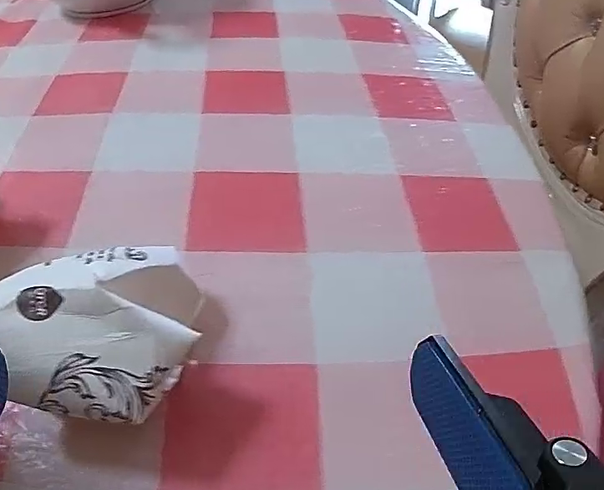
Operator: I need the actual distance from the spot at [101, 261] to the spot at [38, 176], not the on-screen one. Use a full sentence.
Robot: The actual distance between the spot at [101, 261] and the spot at [38, 176] is close to 12.3cm.
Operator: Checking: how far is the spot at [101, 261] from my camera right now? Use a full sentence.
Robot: From where the picture was taken, the spot at [101, 261] is about 16.7cm away.
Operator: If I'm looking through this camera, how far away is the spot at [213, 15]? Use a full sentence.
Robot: The estimated depth of the spot at [213, 15] from the camera is 41.4cm.
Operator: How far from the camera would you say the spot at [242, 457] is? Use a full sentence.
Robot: The spot at [242, 457] lies at roughly 16.8cm from the camera.
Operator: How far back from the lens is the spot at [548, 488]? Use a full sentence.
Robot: The picture puts the spot at [548, 488] at a depth of 7.3cm.
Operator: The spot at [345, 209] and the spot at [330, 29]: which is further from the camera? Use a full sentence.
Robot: Of the spot at [345, 209] and the spot at [330, 29], the one with the larger depth is the spot at [330, 29].
